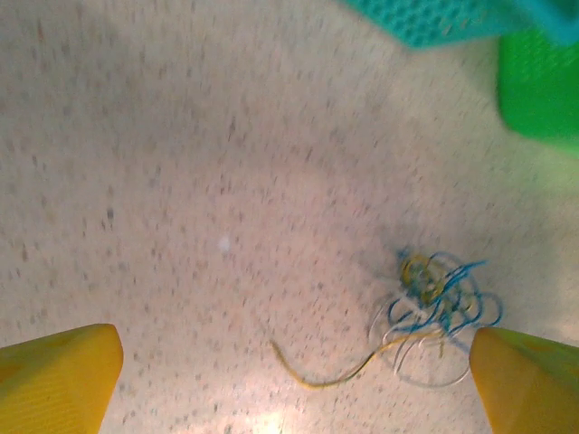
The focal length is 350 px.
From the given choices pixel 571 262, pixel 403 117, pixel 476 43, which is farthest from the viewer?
pixel 571 262

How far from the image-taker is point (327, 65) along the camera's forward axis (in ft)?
0.81

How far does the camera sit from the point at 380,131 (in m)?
0.27

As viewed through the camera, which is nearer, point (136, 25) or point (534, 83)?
point (136, 25)

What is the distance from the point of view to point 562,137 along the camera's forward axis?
307 millimetres

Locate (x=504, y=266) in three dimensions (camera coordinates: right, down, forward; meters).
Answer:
(0.206, 0.048, 0.334)

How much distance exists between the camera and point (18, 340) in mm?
162

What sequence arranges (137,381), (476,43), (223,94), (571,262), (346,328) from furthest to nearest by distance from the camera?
1. (571,262)
2. (476,43)
3. (346,328)
4. (223,94)
5. (137,381)

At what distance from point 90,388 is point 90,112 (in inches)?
5.74

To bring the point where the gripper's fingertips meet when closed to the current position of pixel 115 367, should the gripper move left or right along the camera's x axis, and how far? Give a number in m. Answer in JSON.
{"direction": "left", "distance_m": 0.047}

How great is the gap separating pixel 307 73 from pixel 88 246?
172mm

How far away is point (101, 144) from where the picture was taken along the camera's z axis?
0.593ft

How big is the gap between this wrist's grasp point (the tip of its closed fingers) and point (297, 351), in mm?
145

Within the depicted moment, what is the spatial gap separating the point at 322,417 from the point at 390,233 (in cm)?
13.8

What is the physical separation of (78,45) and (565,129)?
35.8 centimetres

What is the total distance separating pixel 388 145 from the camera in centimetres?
27.2

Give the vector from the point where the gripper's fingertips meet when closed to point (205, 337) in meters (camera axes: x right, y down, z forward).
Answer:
(-0.049, 0.035, 0.108)

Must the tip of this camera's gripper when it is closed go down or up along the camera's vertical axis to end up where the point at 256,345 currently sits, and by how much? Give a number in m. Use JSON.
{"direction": "down", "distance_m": 0.045}

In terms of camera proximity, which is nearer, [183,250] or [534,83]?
[183,250]

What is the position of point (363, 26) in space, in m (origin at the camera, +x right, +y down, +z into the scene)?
(0.056, -0.144, 0.265)

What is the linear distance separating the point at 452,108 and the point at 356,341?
0.21 m

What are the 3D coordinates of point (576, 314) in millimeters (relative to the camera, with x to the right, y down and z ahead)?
(324, 110, 393)

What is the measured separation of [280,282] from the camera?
22.4cm

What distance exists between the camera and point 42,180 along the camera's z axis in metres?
0.17

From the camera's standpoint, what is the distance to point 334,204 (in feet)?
0.81

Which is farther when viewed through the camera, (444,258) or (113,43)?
(444,258)

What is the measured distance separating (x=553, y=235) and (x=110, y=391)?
439 mm
